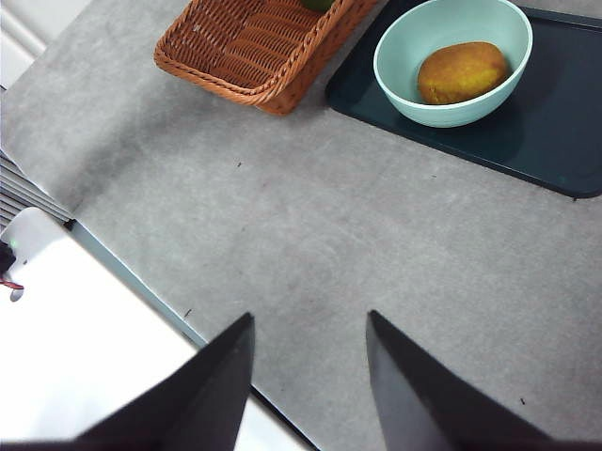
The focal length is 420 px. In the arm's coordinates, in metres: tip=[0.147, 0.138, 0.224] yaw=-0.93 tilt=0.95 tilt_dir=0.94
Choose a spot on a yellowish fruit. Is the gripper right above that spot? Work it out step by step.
Yellowish fruit: pixel (465, 72)
Where the gripper would land: (422, 408)
Gap right in the image ≈ 0.071 m
Gap up in the image ≈ 0.238 m
Image right, in the arm's axes = (cos(yaw), sin(yaw)) = (cos(-0.93), sin(-0.93)) = (0.598, -0.802)
Image up, in the arm's axes = (-sin(yaw), cos(yaw)) = (0.802, 0.598)
Move = gap right × image right + gap up × image up = 0.071 × (0.598, -0.802) + 0.238 × (0.802, 0.598) = (0.233, 0.085) m
Target = tip + move = (0.147, 0.138) + (0.233, 0.085) = (0.380, 0.223) m
Length of the move = √(0.233² + 0.085²) = 0.248 m
Lined up (within 0.02 m)? 0.248 ≥ 0.02, so no
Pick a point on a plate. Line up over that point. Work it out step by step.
Plate: pixel (555, 140)
Where the gripper would land: (422, 408)
Gap right in the image ≈ 0.127 m
Gap up in the image ≈ 0.189 m
Image right, in the arm's axes = (cos(yaw), sin(yaw)) = (cos(-0.93), sin(-0.93)) = (0.598, -0.802)
Image up, in the arm's axes = (-sin(yaw), cos(yaw)) = (0.802, 0.598)
Move = gap right × image right + gap up × image up = 0.127 × (0.598, -0.802) + 0.189 × (0.802, 0.598) = (0.228, 0.011) m
Target = tip + move = (0.147, 0.138) + (0.228, 0.011) = (0.375, 0.149) m
Length of the move = √(0.228² + 0.011²) = 0.228 m
Lined up already (within 0.02 m)? 0.228 ≥ 0.02, so no
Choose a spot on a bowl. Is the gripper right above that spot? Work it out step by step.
Bowl: pixel (404, 67)
Where the gripper would land: (422, 408)
Gap right in the image ≈ 0.025 m, ignoring height (the point only appears left of the landing spot because of the viewpoint)
Gap up in the image ≈ 0.282 m
Image right, in the arm's axes = (cos(yaw), sin(yaw)) = (cos(-0.93), sin(-0.93)) = (0.598, -0.802)
Image up, in the arm's axes = (-sin(yaw), cos(yaw)) = (0.802, 0.598)
Move = gap right × image right + gap up × image up = 0.025 × (0.598, -0.802) + 0.282 × (0.802, 0.598) = (0.241, 0.149) m
Target = tip + move = (0.147, 0.138) + (0.241, 0.149) = (0.388, 0.287) m
Length of the move = √(0.241² + 0.149²) = 0.283 m
Lined up (within 0.02 m)? 0.283 ≥ 0.02, so no
